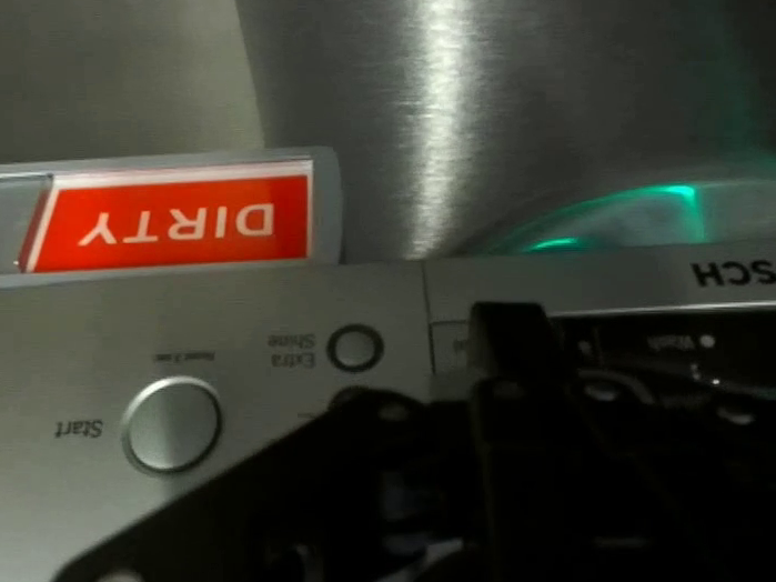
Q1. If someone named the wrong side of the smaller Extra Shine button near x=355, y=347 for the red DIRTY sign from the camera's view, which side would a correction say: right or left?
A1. left

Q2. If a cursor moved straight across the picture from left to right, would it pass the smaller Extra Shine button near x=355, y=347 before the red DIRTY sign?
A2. no

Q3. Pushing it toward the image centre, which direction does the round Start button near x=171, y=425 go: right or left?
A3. right

